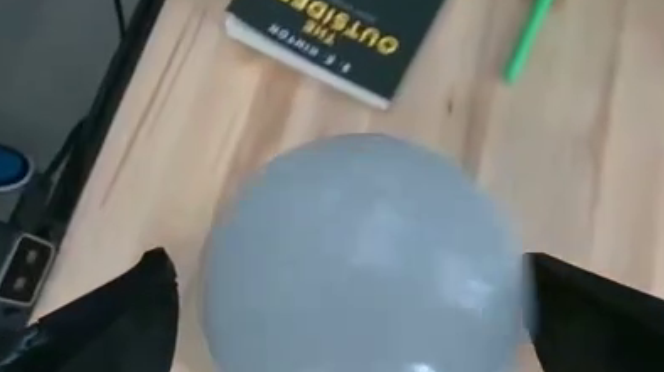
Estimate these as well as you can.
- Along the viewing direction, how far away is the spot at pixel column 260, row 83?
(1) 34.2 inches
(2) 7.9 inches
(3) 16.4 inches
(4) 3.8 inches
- (3) 16.4 inches
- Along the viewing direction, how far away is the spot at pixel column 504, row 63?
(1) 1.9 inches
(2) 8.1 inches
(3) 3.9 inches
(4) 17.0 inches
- (4) 17.0 inches
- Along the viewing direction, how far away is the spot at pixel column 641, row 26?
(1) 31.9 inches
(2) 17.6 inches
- (2) 17.6 inches
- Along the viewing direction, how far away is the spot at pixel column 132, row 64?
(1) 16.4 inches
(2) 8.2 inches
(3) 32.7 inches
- (1) 16.4 inches
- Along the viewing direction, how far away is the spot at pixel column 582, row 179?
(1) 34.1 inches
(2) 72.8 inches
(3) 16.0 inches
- (3) 16.0 inches
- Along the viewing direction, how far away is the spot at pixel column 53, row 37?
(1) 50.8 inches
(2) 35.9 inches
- (1) 50.8 inches
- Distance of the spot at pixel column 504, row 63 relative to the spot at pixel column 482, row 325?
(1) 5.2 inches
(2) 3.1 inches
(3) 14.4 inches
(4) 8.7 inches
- (3) 14.4 inches
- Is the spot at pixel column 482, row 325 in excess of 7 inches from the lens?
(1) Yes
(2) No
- (2) No
